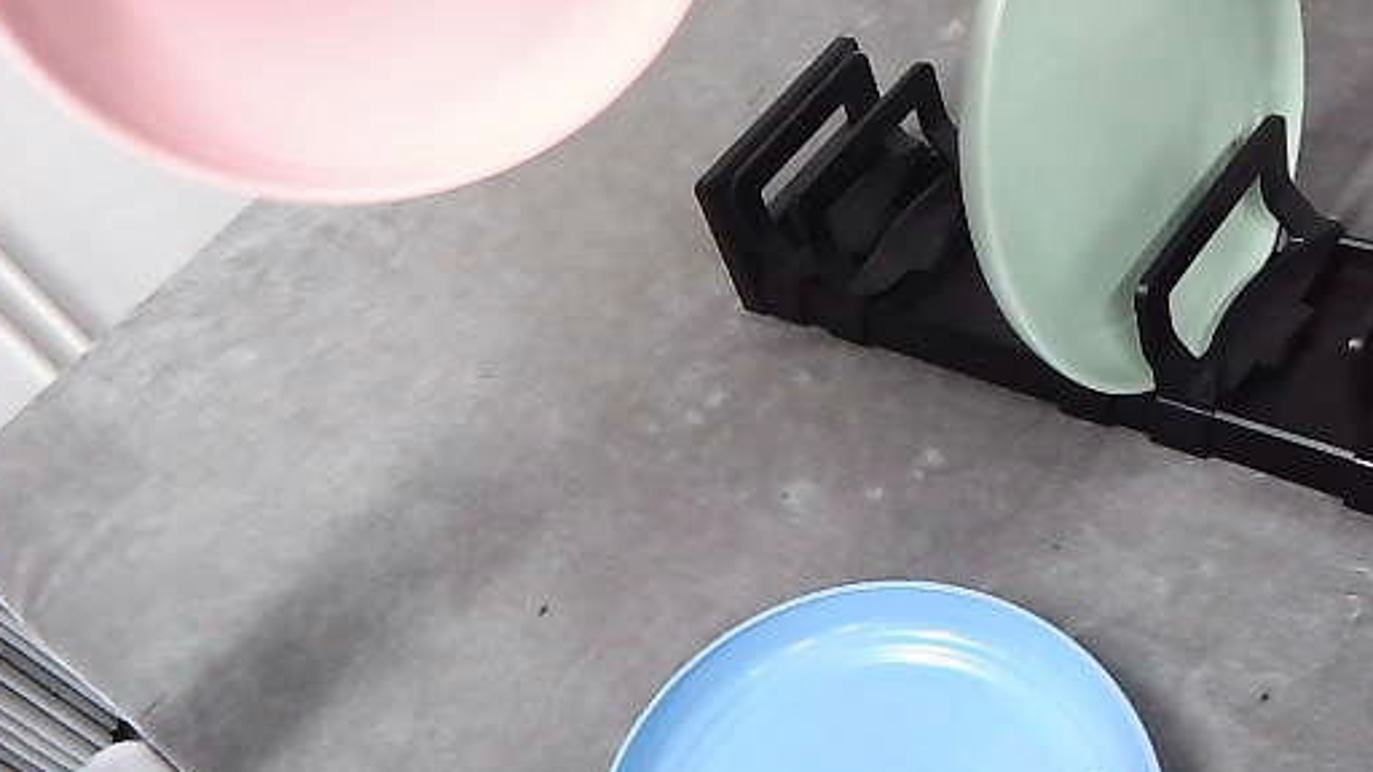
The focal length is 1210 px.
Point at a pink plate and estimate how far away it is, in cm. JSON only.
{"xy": [301, 54], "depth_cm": 34.2}
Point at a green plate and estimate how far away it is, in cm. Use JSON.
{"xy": [1135, 30], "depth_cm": 45.5}
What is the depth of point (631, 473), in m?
0.589
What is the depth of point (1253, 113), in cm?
50.2
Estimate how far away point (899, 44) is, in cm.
72.4
